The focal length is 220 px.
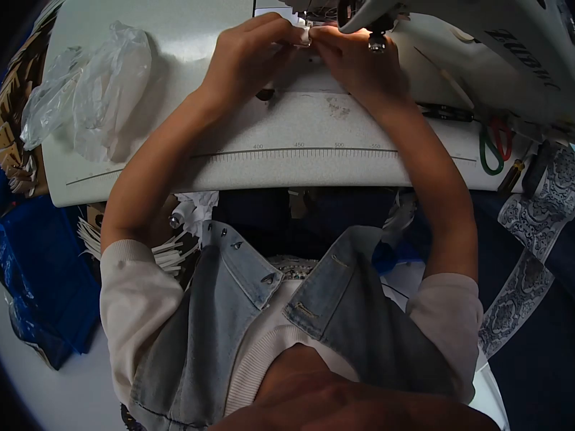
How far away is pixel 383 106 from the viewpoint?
0.190 meters

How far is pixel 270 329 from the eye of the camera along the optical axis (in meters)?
0.216

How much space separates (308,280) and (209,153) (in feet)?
0.631

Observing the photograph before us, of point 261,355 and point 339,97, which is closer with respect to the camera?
point 261,355

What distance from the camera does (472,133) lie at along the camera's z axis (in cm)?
23.8

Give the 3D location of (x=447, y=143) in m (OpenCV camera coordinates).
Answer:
(0.230, -0.107, 0.246)

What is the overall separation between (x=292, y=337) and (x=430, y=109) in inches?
13.28

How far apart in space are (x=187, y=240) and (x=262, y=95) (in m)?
0.902

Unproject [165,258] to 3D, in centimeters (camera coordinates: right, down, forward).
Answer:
(-51.1, 17.6, 80.3)

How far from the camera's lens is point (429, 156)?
0.204 metres

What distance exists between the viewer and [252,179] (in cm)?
27.8

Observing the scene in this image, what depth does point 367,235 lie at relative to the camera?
0.441 m

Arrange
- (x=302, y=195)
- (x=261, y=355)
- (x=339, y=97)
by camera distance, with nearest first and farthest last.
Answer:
1. (x=261, y=355)
2. (x=339, y=97)
3. (x=302, y=195)

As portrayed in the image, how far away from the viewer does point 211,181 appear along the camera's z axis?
277 millimetres

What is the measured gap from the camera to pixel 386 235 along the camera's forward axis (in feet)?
2.986

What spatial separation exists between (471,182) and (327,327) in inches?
12.88

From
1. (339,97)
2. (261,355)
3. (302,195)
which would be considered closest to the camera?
(261,355)

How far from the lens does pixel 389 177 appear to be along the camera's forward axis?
0.912 feet

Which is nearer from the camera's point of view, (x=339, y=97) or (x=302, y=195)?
(x=339, y=97)

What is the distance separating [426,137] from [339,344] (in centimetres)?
24.0

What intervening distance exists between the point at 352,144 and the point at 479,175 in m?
0.246

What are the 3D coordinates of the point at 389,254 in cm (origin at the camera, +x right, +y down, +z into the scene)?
(49.2, 18.9, 97.5)
